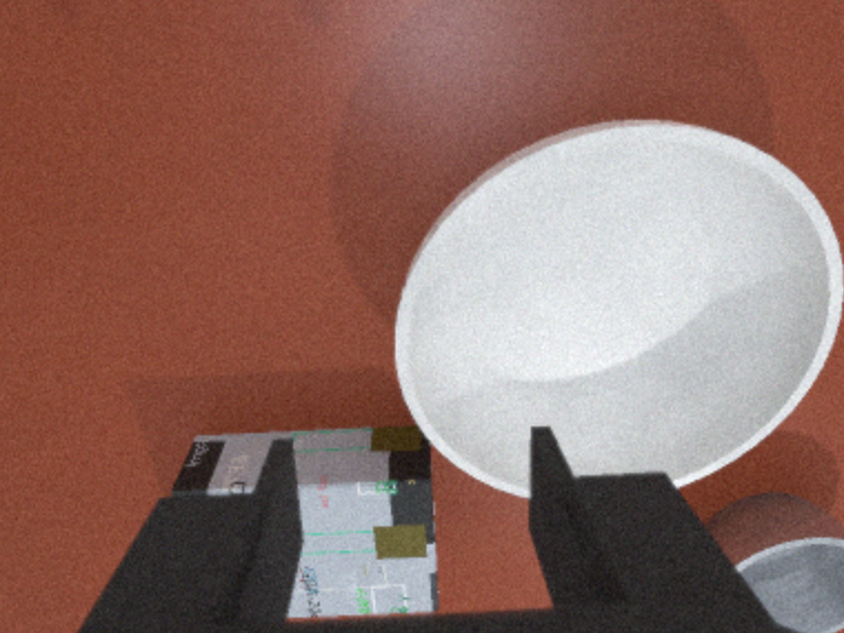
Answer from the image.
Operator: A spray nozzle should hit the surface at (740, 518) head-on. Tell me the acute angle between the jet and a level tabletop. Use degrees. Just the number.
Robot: 19
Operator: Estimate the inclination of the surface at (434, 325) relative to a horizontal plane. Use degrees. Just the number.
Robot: 44
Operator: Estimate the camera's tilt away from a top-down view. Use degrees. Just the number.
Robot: 30
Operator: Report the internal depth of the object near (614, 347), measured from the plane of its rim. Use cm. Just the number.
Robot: 2.5
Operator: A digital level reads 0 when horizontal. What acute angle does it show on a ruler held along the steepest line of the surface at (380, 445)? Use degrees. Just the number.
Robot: 90
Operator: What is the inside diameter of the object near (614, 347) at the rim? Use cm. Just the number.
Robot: 10.0
